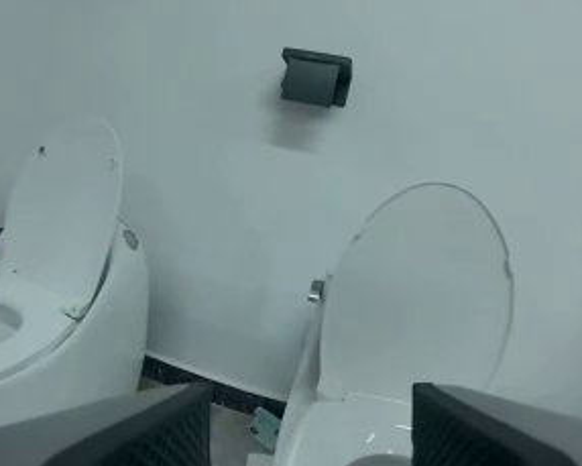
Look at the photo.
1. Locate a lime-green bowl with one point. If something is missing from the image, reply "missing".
missing
2. How far away does the lid at (416,275) sit from the point where this was shot? If something is missing from the image, reply "missing".
52.3 cm.
3. Tell me the distance from the viewpoint to the spot at (76,94).
93.3 cm.
4. Is the spot at (416,357) less than 89 cm from the camera?
Yes.
